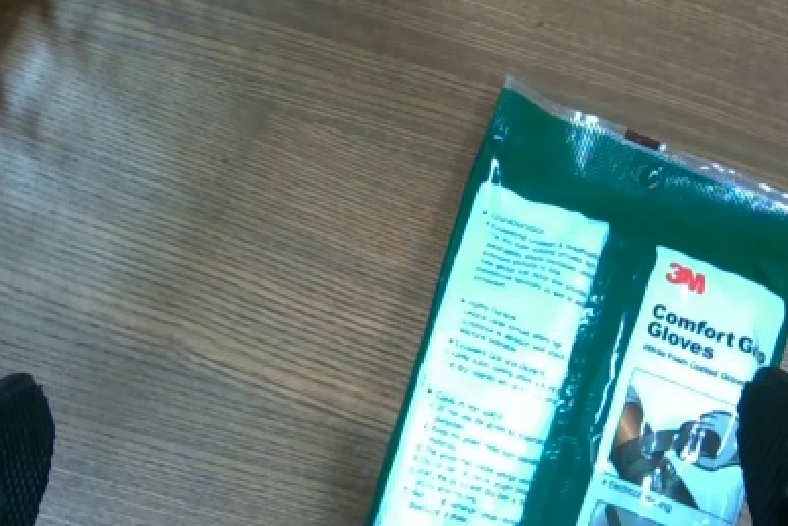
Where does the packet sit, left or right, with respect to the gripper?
Right.
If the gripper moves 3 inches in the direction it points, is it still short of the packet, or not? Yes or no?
Yes.
